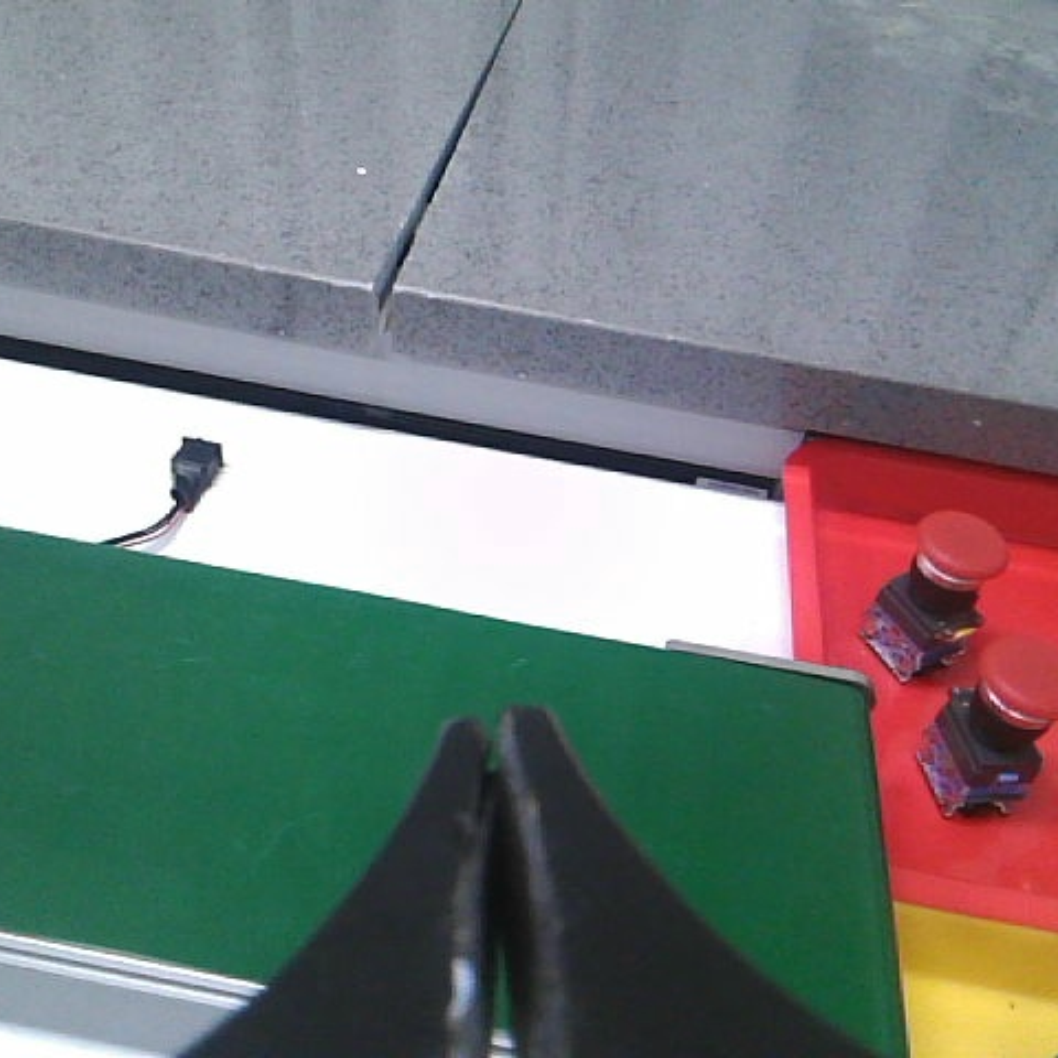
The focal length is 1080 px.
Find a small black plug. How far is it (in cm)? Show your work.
Location: (197, 463)
Edge pixels: (174, 499), (210, 441)
Span in pixels = sqrt((210 - 174)^2 + (499 - 441)^2) = 68 px
True span: about 3.6 cm
Distance = focal length * true span / span in pixels = 1080 * 3.6 / 68 = 57.2 cm
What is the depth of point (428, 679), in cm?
38.8
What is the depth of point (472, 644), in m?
0.401
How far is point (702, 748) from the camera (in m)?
0.380
